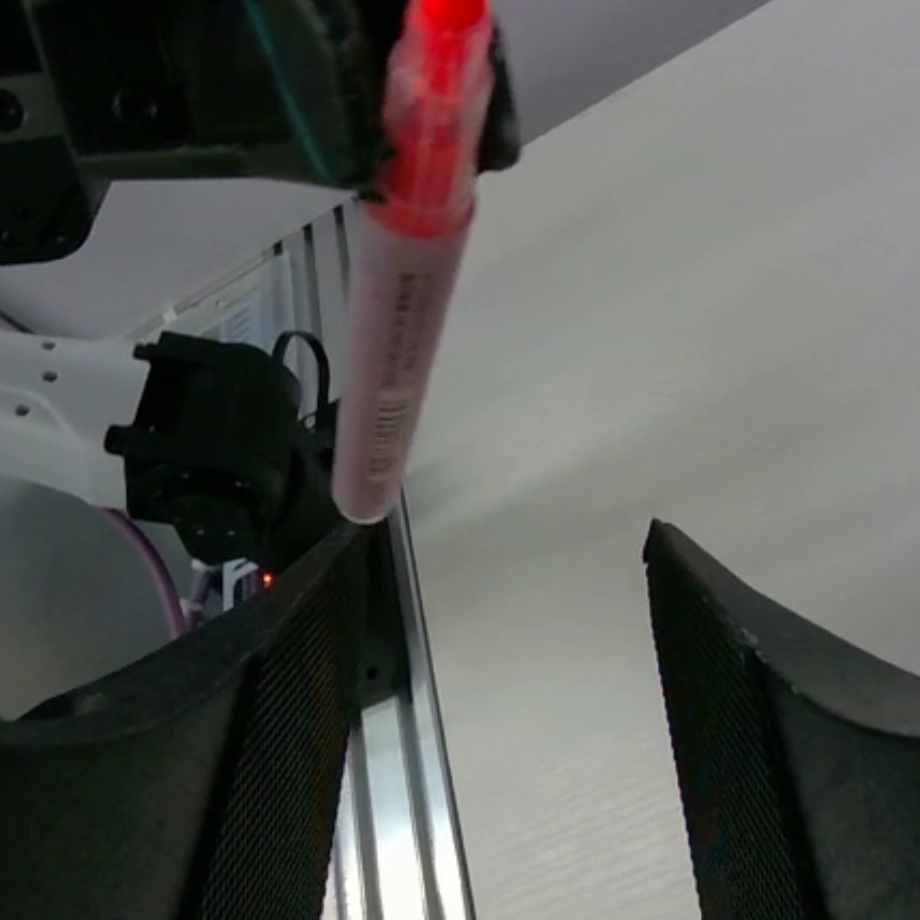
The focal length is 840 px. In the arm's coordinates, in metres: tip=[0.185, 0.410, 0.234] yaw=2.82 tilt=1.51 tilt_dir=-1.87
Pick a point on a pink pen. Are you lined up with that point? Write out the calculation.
Pink pen: at (408, 249)
Where the gripper would land if lowered straight down: (762, 808)
Gap right in the picture ~ 0.027 m (as if seen from straight overhead; perspective puts the point's pixel left of the landing spot)
Gap up in the picture ~ -0.013 m (as if seen from straight overhead; perspective puts the point's pixel above the landing spot)
Picture right, in the arm's axes = (cos(yaw), sin(yaw)) = (cos(2.82), sin(2.82)) = (-0.949, 0.316)
Picture up, in the arm's axes = (-sin(yaw), cos(yaw)) = (-0.316, -0.949)
Move = gap right * picture right + gap up * picture up = 0.027 * (-0.949, 0.316) + (-0.013) * (-0.316, -0.949) = (-0.022, 0.021) m
New position = tip + move = (0.185, 0.410) + (-0.022, 0.021) = (0.163, 0.431) m
Length of the move = sqrt((-0.022)**2 + 0.021**2) = 0.030 m
Lined up (within 0.02 m)? 0.030 >= 0.02, so no
